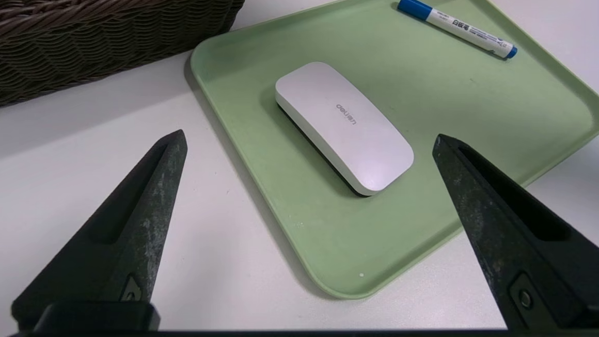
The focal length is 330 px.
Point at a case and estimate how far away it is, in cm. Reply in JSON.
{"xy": [344, 124], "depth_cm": 27.0}
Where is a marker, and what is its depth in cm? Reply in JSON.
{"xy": [456, 26], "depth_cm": 38.0}
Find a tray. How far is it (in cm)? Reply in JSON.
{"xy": [469, 119], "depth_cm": 33.1}
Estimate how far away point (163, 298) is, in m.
0.223
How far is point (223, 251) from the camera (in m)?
0.243
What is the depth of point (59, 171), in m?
0.257
